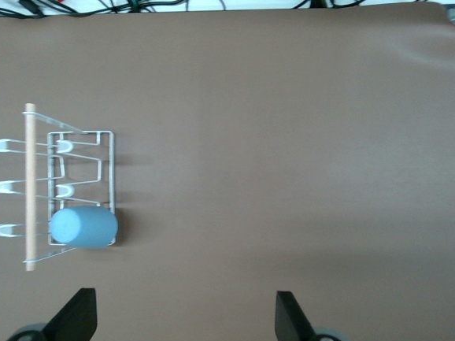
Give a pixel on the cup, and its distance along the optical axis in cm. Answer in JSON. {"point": [83, 227], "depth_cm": 46.7}
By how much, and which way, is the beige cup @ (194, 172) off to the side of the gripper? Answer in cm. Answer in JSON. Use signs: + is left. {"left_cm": null}
